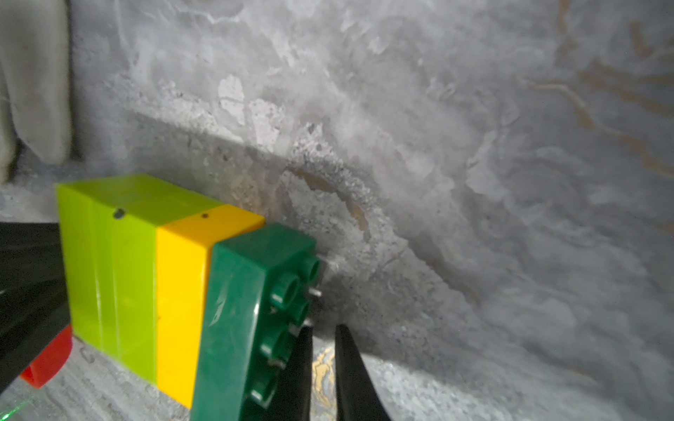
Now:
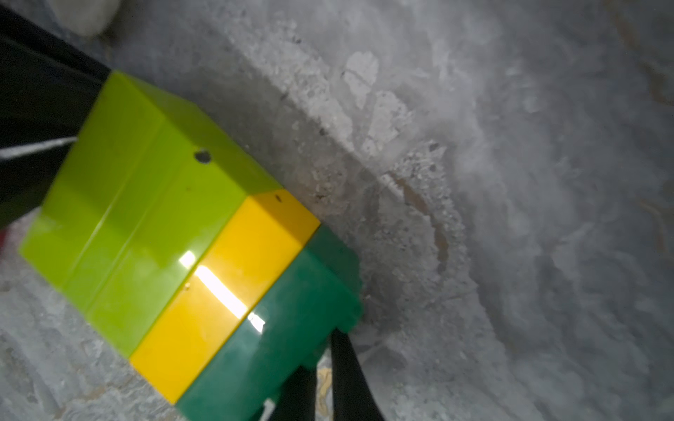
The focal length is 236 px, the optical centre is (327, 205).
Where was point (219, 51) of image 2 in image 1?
[138, 130]
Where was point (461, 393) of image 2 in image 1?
[440, 354]
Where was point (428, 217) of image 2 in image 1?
[334, 194]
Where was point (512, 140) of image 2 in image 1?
[375, 88]
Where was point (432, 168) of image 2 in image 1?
[318, 148]
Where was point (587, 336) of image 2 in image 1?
[548, 254]
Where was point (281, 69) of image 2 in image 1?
[179, 123]
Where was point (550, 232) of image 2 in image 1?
[455, 159]
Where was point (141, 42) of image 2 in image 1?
[95, 149]
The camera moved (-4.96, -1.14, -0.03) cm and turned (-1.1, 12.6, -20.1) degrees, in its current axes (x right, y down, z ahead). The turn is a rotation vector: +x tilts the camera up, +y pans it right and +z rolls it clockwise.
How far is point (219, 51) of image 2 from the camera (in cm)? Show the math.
Match in image 1: (138, 130)
Lens distortion: small, but non-square pixels can throw off triangulation
Estimated depth ≈ 8.5 cm
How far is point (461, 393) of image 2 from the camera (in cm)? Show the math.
Match in image 1: (440, 354)
Lens distortion: small, but non-square pixels can throw off triangulation
Estimated depth ≈ 9.1 cm
